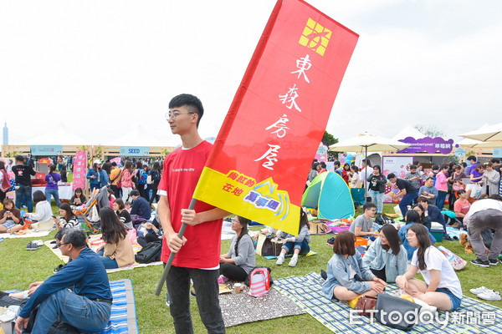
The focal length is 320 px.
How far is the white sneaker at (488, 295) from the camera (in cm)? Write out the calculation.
Opposite edges: (476, 295), (500, 295)
True size parallel to the image plane ≈ 32.9 cm
Size in the image = 500 - 476 = 24 px
Depth = focal length × true size / size in the image = 320 × 32.9 / 24 = 438.7 cm
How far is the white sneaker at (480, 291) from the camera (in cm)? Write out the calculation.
Opposite edges: (470, 292), (488, 288)
True size parallel to the image plane ≈ 25.7 cm
Size in the image = √((488 - 470)² + (292 - 288)²) = 18 px
Depth = focal length × true size / size in the image = 320 × 25.7 / 18 = 456.9 cm
